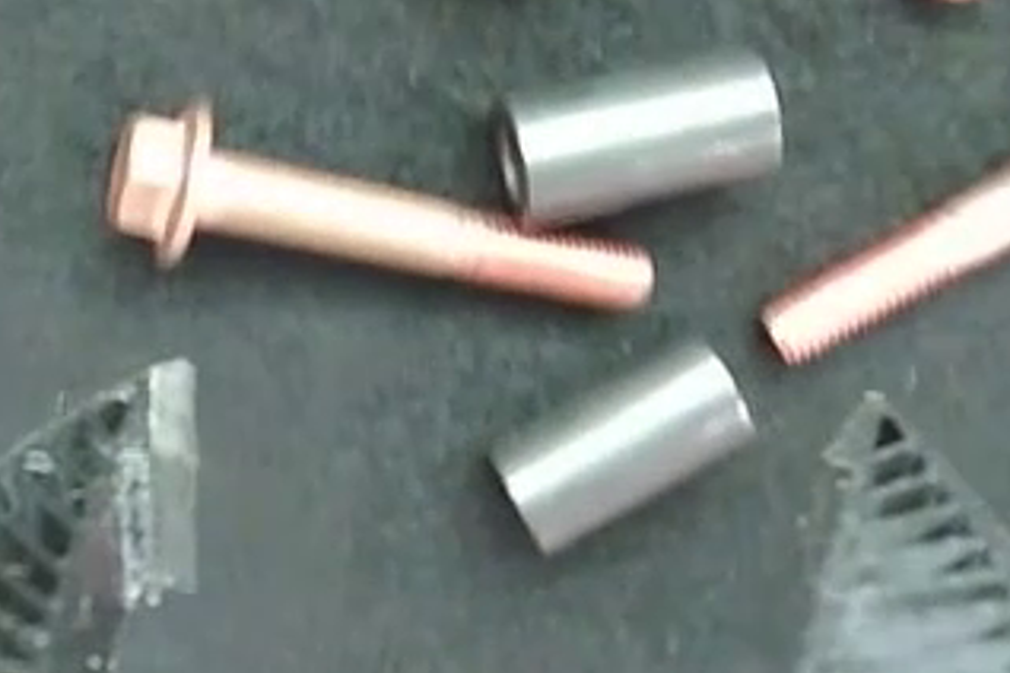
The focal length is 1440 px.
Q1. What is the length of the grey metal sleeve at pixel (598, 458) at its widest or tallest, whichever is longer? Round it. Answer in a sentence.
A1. I make the grey metal sleeve at pixel (598, 458) about 3 cm.

